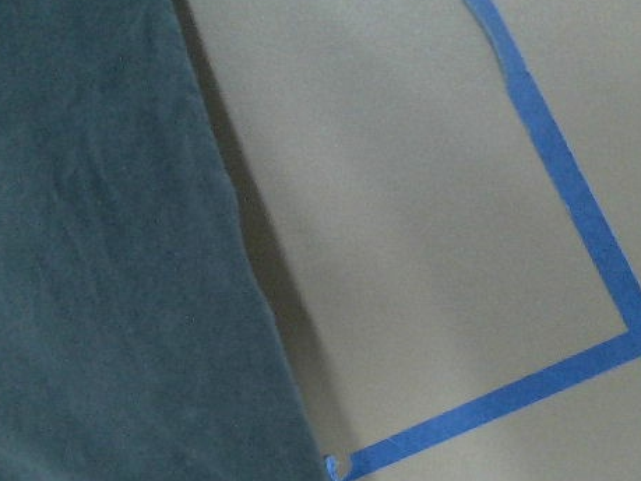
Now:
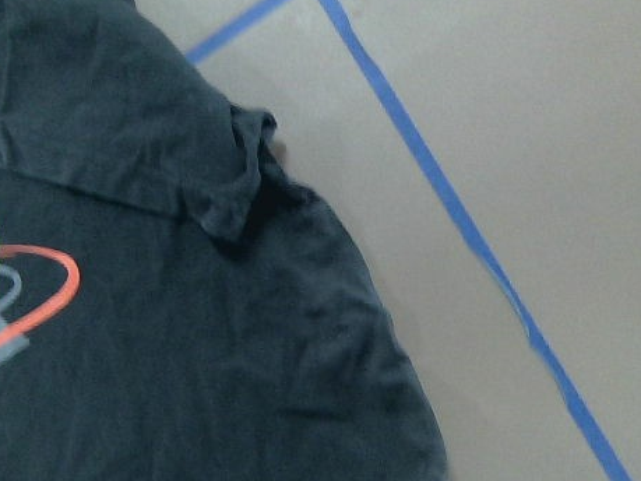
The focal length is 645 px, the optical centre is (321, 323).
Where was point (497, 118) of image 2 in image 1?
out of view
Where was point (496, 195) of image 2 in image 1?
out of view
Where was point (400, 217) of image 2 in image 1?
out of view
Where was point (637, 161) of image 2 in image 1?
out of view
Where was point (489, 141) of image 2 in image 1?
out of view
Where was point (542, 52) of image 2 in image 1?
out of view
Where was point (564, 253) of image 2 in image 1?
out of view
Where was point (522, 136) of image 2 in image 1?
out of view
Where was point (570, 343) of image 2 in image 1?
out of view
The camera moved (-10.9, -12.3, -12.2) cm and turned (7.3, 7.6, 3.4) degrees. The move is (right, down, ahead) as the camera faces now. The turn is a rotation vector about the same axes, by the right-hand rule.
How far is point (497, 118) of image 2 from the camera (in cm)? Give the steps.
In image 1: out of view, so can't triangulate
Depth by eye ≈ 38.8 cm
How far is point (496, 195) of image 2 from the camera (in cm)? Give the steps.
In image 1: out of view, so can't triangulate
Depth by eye ≈ 38.5 cm
